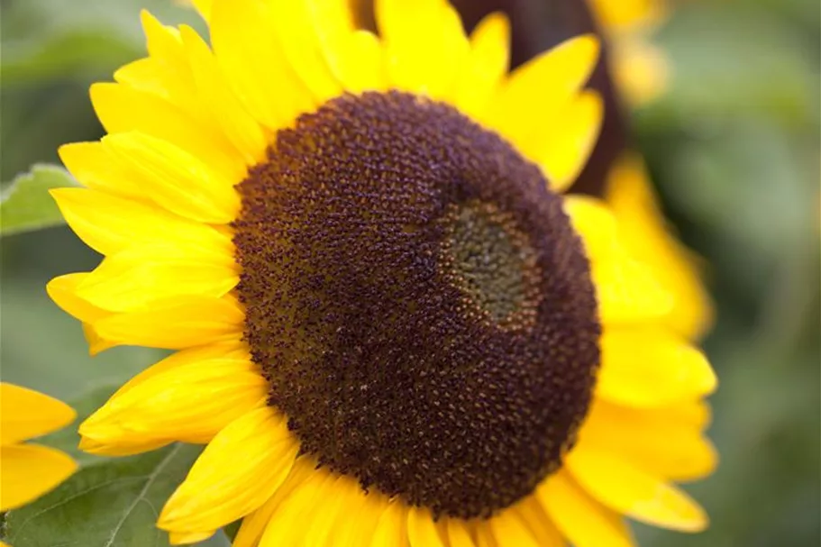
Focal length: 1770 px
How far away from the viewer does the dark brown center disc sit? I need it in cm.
around 40.5 cm
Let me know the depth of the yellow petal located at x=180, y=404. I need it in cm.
around 38.8 cm
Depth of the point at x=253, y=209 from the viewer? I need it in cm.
around 41.2 cm
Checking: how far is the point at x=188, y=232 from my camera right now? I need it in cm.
around 40.3 cm
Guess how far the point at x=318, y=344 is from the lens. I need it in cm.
around 39.8 cm
